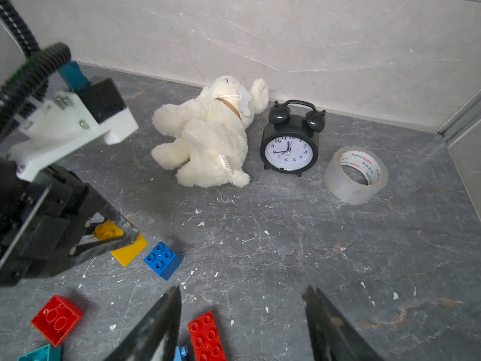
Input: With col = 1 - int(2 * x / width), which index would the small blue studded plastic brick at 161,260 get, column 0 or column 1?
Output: column 1
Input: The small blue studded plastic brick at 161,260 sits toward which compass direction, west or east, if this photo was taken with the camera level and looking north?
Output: west
